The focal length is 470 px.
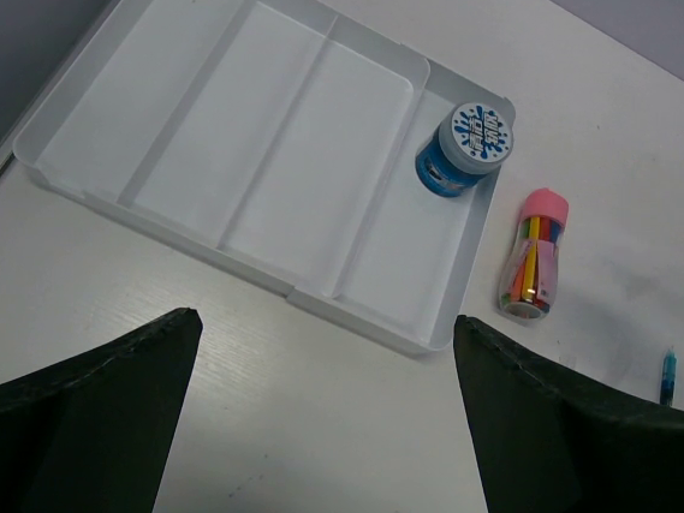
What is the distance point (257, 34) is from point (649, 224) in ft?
1.546

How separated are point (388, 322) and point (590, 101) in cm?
38.2

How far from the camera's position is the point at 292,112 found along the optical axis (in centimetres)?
44.2

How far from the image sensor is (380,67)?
485 mm

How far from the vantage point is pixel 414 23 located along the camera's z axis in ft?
1.702

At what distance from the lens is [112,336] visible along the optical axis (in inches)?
13.83

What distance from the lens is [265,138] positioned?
16.86 inches

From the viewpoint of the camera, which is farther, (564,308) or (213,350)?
(564,308)

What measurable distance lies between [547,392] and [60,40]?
0.477 metres

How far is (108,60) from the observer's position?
1.343 ft

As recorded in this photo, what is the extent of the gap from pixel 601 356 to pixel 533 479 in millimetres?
442

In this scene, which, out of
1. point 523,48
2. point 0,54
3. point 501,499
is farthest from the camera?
point 523,48

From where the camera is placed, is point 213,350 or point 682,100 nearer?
point 213,350

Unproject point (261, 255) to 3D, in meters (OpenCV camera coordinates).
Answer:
(-0.068, -0.001, 0.397)

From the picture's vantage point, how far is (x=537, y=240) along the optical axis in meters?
0.437

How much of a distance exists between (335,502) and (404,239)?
0.230m

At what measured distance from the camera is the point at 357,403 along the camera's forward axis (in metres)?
0.386

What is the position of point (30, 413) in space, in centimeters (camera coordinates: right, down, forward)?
(-4.8, 2.4, 7.1)

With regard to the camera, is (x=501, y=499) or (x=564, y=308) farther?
(x=564, y=308)

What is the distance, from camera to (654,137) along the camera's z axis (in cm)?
57.4

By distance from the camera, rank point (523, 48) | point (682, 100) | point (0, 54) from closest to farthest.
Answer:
1. point (0, 54)
2. point (523, 48)
3. point (682, 100)

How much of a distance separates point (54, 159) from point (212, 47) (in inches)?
6.77

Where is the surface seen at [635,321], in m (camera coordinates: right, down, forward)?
(0.307, 0.068, 0.487)
